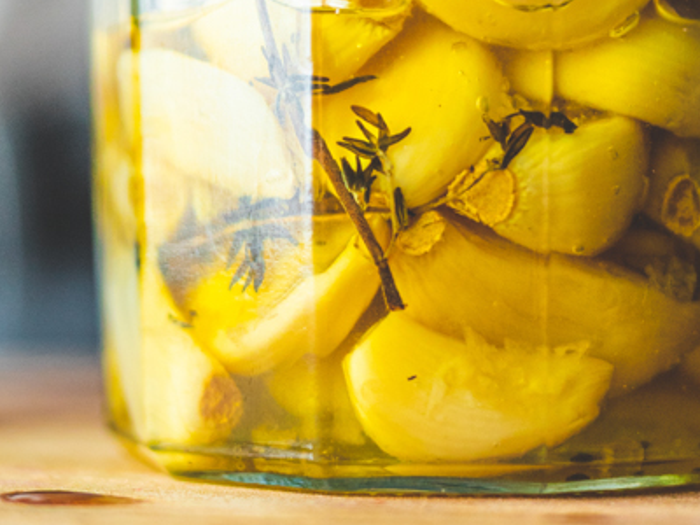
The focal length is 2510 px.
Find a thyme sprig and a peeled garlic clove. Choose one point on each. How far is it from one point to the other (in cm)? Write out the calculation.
Thyme sprig: pixel (291, 116), depth ≈ 27.4 cm
Peeled garlic clove: pixel (543, 301), depth ≈ 26.9 cm
Difference across the image ≈ 3.3 cm
Depth difference = 27.4 - 26.9 = 0.5 cm
Total distance = √(difference across the image² + depth difference²) = √(3.3² + 0.5²) = 3.3 cm
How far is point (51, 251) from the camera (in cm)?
55.6
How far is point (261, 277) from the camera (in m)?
0.276
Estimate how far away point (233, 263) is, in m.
0.279
